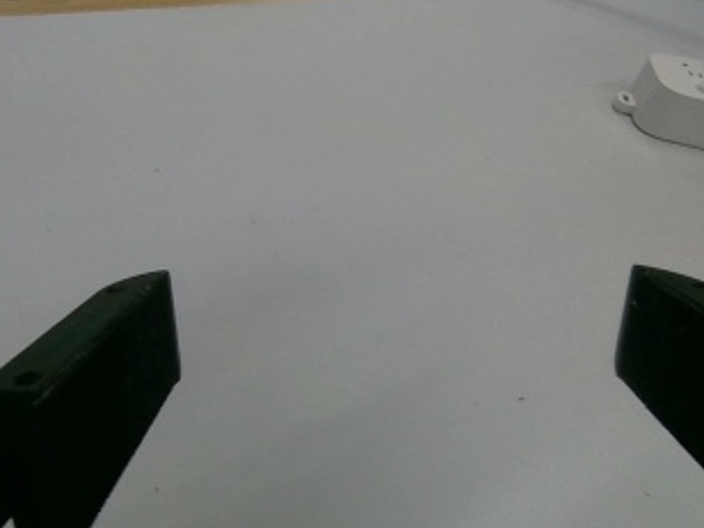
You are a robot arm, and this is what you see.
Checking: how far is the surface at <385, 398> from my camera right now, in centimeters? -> 17.3 cm
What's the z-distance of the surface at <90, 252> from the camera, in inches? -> 8.0 in
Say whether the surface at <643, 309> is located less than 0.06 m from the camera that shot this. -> no
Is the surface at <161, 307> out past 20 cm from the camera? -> no
